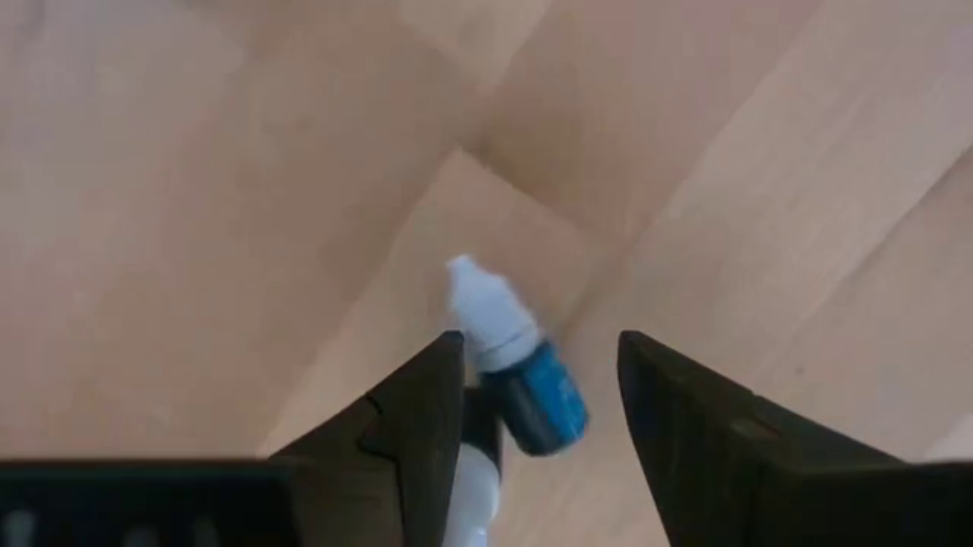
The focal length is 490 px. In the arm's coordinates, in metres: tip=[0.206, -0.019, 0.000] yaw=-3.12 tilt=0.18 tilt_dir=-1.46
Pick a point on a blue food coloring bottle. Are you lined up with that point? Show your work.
Blue food coloring bottle: at (517, 365)
Spot straight below the gripper: (533, 352)
Error right in the picture ≈ -0.004 m
Error up in the picture ≈ 0.000 m
Picture right, in the arm's axes = (cos(yaw), sin(yaw)) = (cos(-3.12), sin(-3.12)) = (-1.000, -0.022)
Picture up, in the arm's axes = (-sin(yaw), cos(yaw)) = (0.022, -1.000)
Move = error right * picture right + error up * picture up = -0.004 * (-1.000, -0.022) + 0.000 * (0.022, -1.000) = (0.004, 0.000) m
Goal = tip + move = (0.206, -0.019) + (0.004, 0.000) = (0.210, -0.019) m
Length of the move = sqrt(0.004^2 + 0.000^2) = 0.004 m
Lined up (within 0.02 m)? 0.004 < 0.02, so yes
